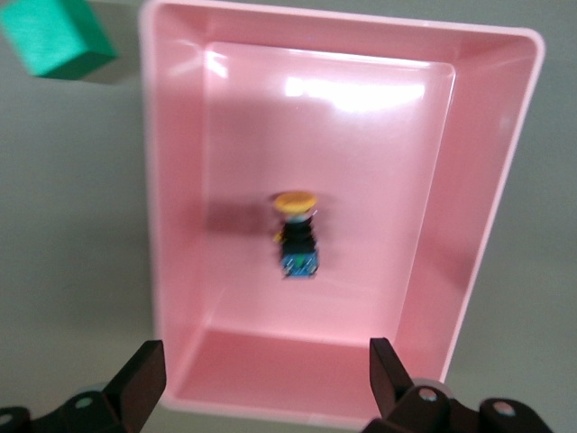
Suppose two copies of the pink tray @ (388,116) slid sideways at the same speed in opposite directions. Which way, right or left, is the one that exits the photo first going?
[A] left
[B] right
B
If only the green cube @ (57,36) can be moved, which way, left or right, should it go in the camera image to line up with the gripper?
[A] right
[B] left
A
